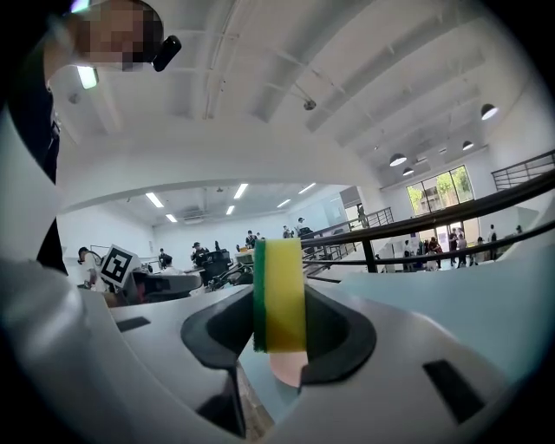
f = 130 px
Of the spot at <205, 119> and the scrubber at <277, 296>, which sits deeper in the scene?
The spot at <205, 119> is farther.
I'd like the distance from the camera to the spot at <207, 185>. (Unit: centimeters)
About 193.4 cm.
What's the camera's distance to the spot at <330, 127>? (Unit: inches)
The camera is 126.6 in from the spot at <330, 127>.
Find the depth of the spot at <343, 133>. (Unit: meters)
Close to 3.540 m.
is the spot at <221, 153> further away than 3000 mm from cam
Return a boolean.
False
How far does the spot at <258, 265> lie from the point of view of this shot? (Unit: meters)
Estimated at 0.095 m.
